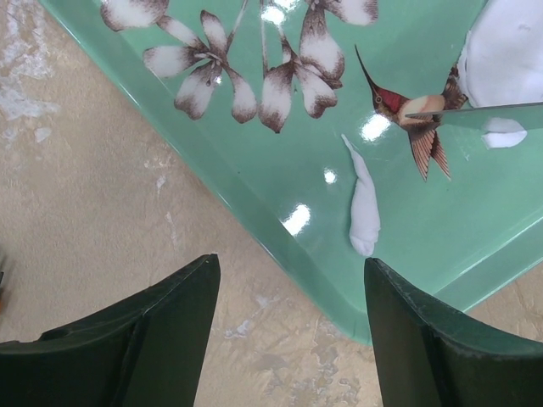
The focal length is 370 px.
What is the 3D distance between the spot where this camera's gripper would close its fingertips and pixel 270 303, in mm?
75

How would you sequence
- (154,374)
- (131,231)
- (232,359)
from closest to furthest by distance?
1. (154,374)
2. (131,231)
3. (232,359)

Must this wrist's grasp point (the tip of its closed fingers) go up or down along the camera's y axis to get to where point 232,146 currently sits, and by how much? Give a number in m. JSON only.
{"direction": "up", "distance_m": 0.053}

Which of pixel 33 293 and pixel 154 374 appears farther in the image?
pixel 33 293

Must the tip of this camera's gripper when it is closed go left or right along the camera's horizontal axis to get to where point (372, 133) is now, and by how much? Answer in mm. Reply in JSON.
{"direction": "right", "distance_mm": 42}

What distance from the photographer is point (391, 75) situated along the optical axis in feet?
0.546

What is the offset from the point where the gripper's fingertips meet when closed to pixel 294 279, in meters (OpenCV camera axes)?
(0.005, 0.014, 0.043)

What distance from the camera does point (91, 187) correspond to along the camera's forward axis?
18.2cm

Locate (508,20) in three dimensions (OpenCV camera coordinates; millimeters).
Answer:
(108, -84, 155)

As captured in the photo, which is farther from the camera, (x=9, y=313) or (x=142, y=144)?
(x=9, y=313)

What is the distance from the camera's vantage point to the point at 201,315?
12.8 centimetres

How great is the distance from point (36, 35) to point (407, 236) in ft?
0.648

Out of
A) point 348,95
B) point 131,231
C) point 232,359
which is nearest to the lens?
point 348,95

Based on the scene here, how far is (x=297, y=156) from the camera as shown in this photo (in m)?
0.179

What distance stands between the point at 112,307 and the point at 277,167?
0.343 ft

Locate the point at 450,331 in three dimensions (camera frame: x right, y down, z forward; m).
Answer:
(0.038, 0.027, 0.073)

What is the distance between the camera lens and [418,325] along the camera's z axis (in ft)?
0.252

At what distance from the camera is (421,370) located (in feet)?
0.236

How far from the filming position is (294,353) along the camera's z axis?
0.755ft

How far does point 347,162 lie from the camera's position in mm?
182

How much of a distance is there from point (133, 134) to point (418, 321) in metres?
0.147

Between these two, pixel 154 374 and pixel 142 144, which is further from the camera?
pixel 142 144

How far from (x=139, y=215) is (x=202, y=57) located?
0.083m

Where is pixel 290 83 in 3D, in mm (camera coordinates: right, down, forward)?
(9, -54, 166)

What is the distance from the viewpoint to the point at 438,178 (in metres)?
0.188

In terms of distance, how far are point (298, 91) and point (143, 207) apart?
0.094 meters

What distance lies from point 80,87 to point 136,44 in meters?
0.032
